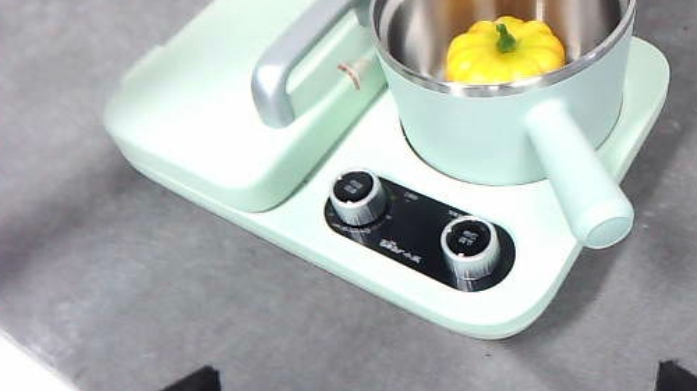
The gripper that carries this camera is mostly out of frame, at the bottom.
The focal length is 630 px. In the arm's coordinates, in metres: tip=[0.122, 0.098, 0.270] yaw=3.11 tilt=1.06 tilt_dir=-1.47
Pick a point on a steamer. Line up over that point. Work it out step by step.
Steamer: pixel (517, 112)
Where the gripper would land: below the picture
Offset right in the picture ≈ 0.017 m
Offset up in the picture ≈ 0.215 m
Picture right, in the arm's axes = (cos(yaw), sin(yaw)) = (cos(3.11), sin(3.11)) = (-1.000, 0.032)
Picture up, in the arm's axes = (-sin(yaw), cos(yaw)) = (-0.032, -1.000)
Move = offset right × picture right + offset up × picture up = 0.017 × (-1.000, 0.032) + 0.215 × (-0.032, -1.000) = (-0.024, -0.214) m
New position = tip + move = (0.122, 0.098) + (-0.024, -0.214) = (0.098, -0.116) m
Distance to move = √((-0.024)² + (-0.214)²) = 0.215 m
Lined up to begin with (within 0.02 m)? 0.215 ≥ 0.02, so no
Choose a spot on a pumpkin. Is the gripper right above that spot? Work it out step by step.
Pumpkin: pixel (506, 50)
Where the gripper would land: below the picture
Offset right in the picture ≈ 0.015 m
Offset up in the picture ≈ 0.269 m
Picture right, in the arm's axes = (cos(yaw), sin(yaw)) = (cos(3.11), sin(3.11)) = (-1.000, 0.032)
Picture up, in the arm's axes = (-sin(yaw), cos(yaw)) = (-0.032, -1.000)
Move = offset right × picture right + offset up × picture up = 0.015 × (-1.000, 0.032) + 0.269 × (-0.032, -1.000) = (-0.024, -0.269) m
New position = tip + move = (0.122, 0.098) + (-0.024, -0.269) = (0.098, -0.171) m
Distance to move = √((-0.024)² + (-0.269)²) = 0.270 m
Lined up (within 0.02 m)? 0.270 ≥ 0.02, so no
